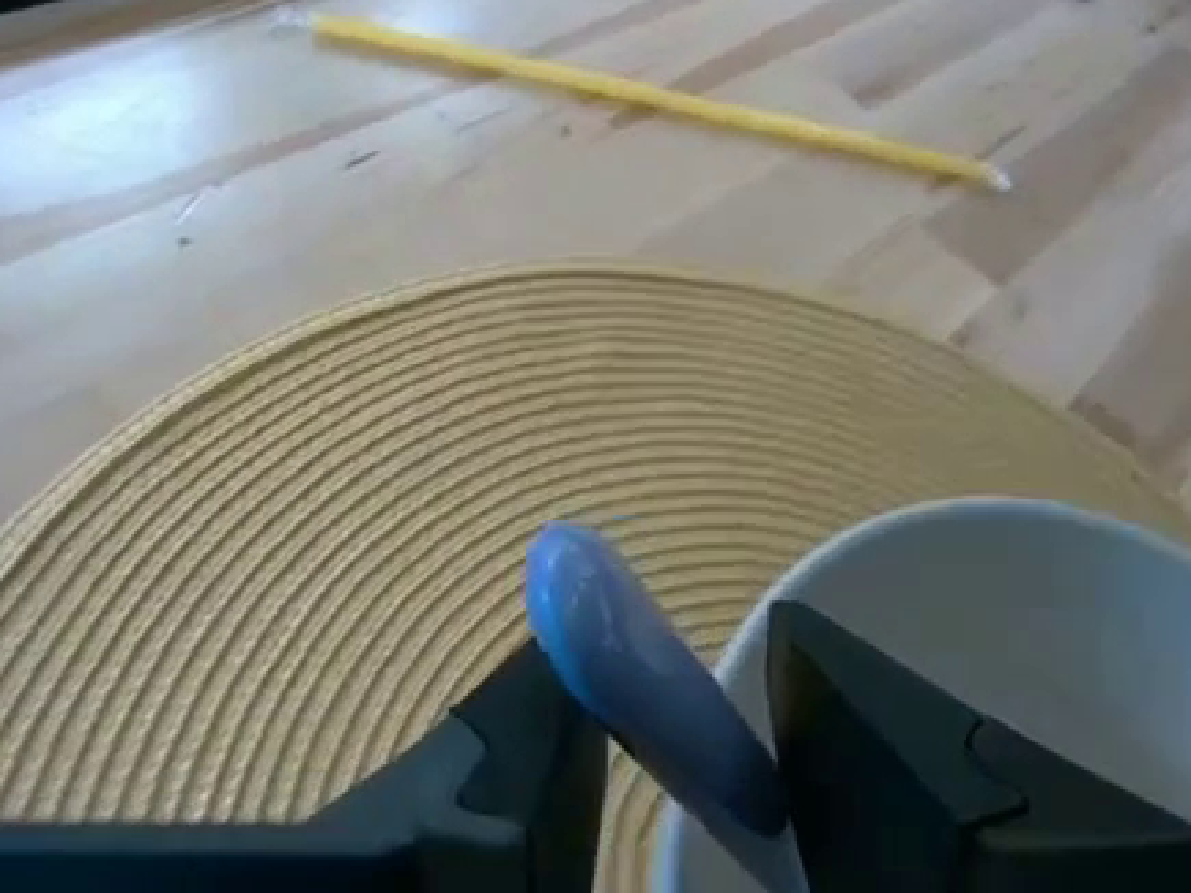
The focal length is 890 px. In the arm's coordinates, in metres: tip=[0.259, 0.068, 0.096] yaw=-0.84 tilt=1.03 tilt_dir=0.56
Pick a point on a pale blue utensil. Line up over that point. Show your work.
Pale blue utensil: at (628, 667)
Spot straight below the gripper: (525, 879)
Offset right in the image ≈ -0.018 m (measured in the arm's xy plane; from this camera angle, the point appears right of the landing spot)
Offset up in the image ≈ -0.017 m (measured in the arm's xy plane; from this camera angle, the point appears above the landing spot)
Image right, in the arm's axes = (cos(yaw), sin(yaw)) = (cos(-0.84), sin(-0.84)) = (0.667, -0.745)
Image up, in the arm's axes = (-sin(yaw), cos(yaw)) = (0.745, 0.667)
Move = offset right × image right + offset up × image up = -0.018 × (0.667, -0.745) + (-0.017) × (0.745, 0.667) = (-0.025, 0.002) m
Goal = tip + move = (0.259, 0.068) + (-0.025, 0.002) = (0.234, 0.070) m
Distance to move = √((-0.025)² + 0.002²) = 0.025 m
Already lined up (within 0.02 m)? 0.025 ≥ 0.02, so no
